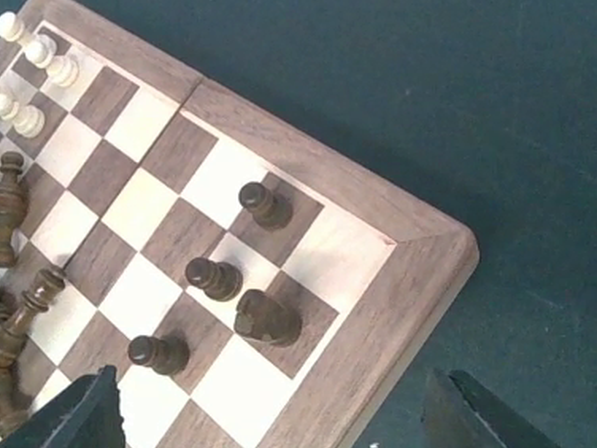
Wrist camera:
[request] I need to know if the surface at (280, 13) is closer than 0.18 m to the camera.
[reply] nope
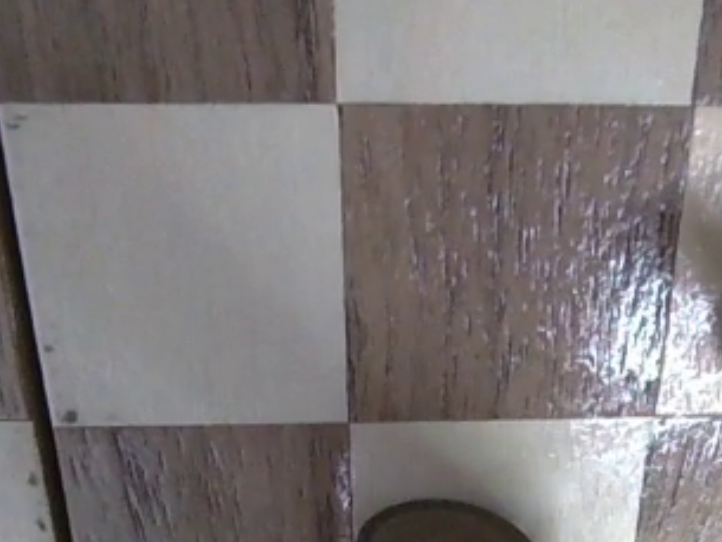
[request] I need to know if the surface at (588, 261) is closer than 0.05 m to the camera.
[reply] nope
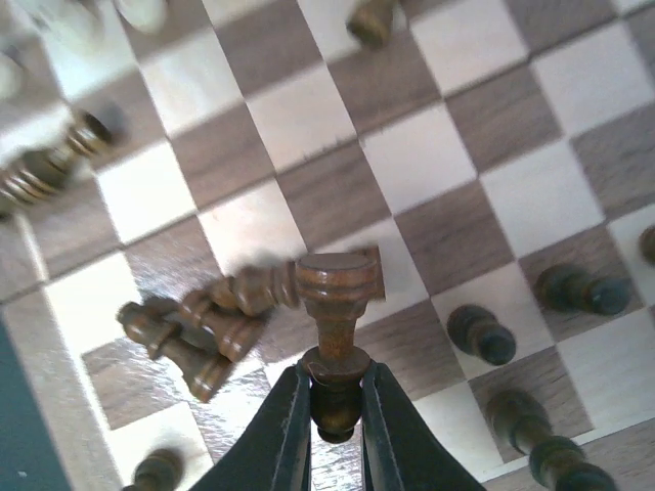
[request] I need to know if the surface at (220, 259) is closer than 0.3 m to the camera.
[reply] yep
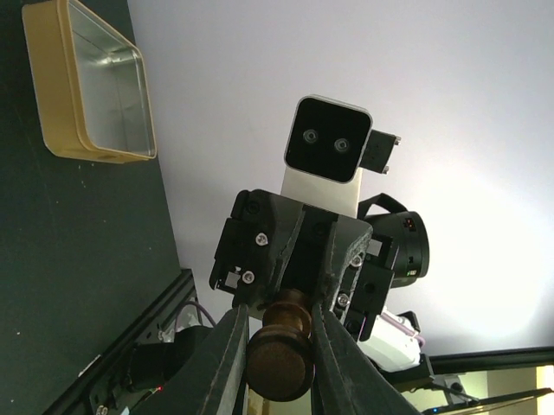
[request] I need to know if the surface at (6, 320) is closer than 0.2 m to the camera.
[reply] nope
